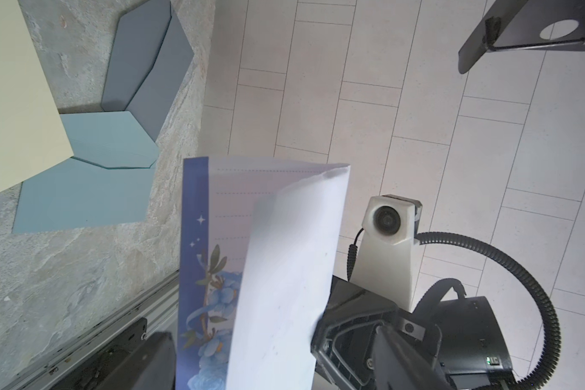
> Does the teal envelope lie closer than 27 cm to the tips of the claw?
No
